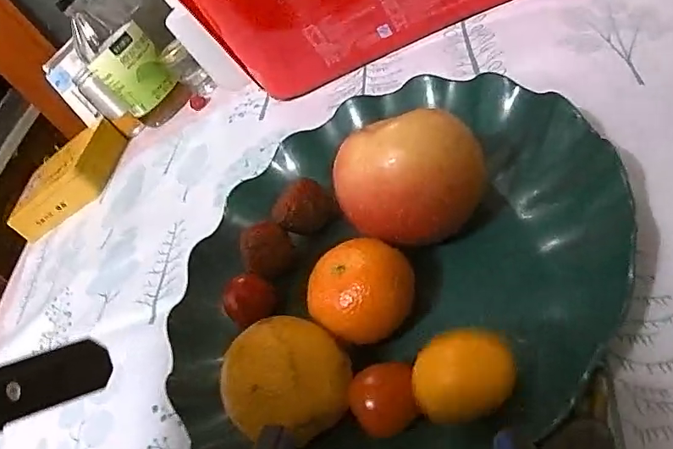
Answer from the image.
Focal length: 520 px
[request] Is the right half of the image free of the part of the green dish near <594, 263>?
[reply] No.
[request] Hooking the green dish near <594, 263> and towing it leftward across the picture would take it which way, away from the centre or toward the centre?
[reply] Toward the centre.
